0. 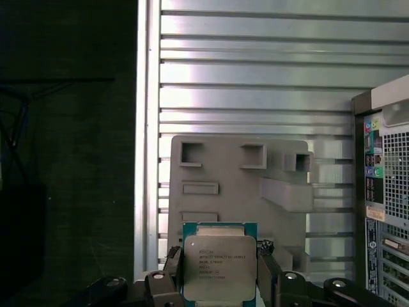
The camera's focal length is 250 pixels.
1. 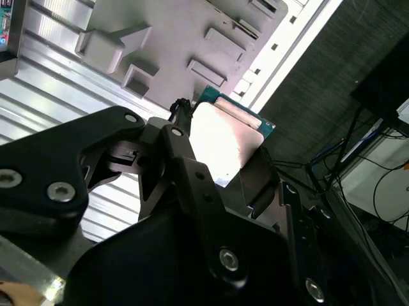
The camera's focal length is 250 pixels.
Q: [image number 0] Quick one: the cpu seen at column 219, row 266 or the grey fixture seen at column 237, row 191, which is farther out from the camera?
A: The grey fixture.
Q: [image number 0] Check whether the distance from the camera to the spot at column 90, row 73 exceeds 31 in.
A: Yes.
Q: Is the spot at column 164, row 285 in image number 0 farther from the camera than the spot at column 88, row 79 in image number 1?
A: No.
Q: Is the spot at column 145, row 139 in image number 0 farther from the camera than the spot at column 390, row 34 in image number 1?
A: No.
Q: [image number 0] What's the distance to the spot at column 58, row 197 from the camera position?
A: 47.6 in.
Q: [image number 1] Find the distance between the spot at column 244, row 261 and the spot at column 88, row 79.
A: 15.6 in.
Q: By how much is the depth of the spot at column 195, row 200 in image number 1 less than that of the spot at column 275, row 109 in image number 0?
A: 13.2 in.
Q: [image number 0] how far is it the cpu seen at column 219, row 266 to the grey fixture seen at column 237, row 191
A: 10.0 in.
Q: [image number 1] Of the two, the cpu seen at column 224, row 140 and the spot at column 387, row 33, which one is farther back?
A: The spot at column 387, row 33.
